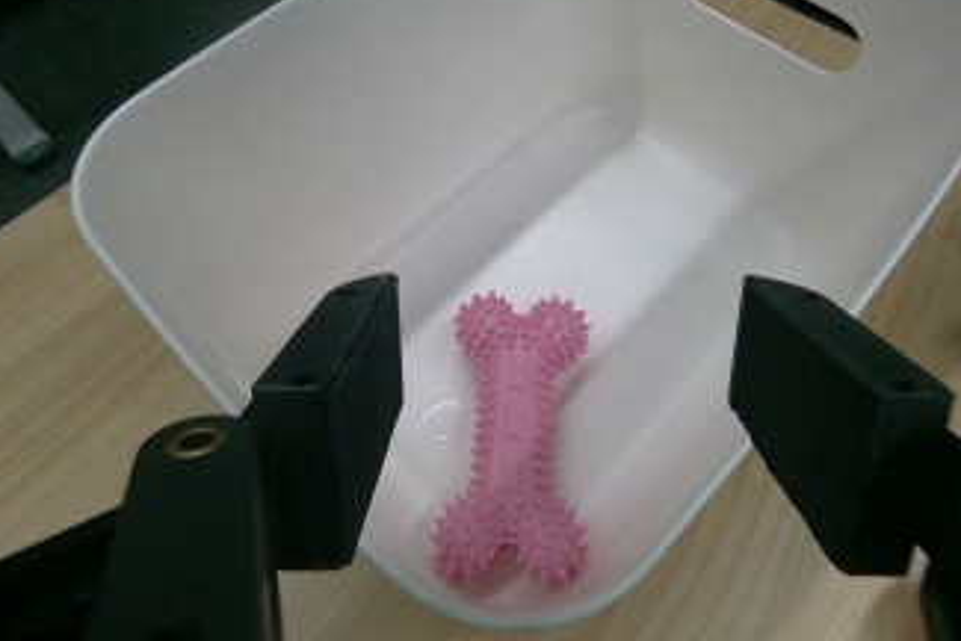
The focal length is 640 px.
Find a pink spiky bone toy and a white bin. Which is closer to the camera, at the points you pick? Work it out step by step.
Pink spiky bone toy: pixel (515, 432), depth ≈ 25.2 cm
White bin: pixel (175, 122), depth ≈ 19.0 cm
Comparison: 19.0 < 25.2
Closer to the camera: white bin
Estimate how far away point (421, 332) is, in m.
0.30
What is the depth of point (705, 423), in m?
0.27
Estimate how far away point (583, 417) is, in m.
0.28
